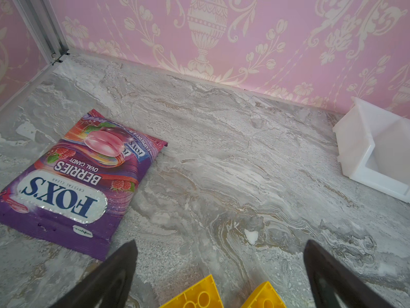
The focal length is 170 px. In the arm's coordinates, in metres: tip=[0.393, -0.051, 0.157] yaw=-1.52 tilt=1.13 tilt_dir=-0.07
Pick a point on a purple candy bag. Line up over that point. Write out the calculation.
Purple candy bag: at (69, 181)
Spot straight below the gripper: (188, 273)
Gap right in the picture ~ -0.150 m
Gap up in the picture ~ 0.081 m
Picture right, in the arm's axes = (cos(yaw), sin(yaw)) = (cos(-1.52), sin(-1.52)) = (0.051, -0.999)
Picture up, in the arm's axes = (-sin(yaw), cos(yaw)) = (0.999, 0.051)
Move = gap right * picture right + gap up * picture up = -0.150 * (0.051, -0.999) + 0.081 * (0.999, 0.051) = (0.073, 0.154) m
Target = tip + move = (0.393, -0.051) + (0.073, 0.154) = (0.466, 0.103) m
Length of the move = sqrt(0.073**2 + 0.154**2) = 0.170 m
Lined up before moving (within 0.02 m)? 0.170 >= 0.02, so no
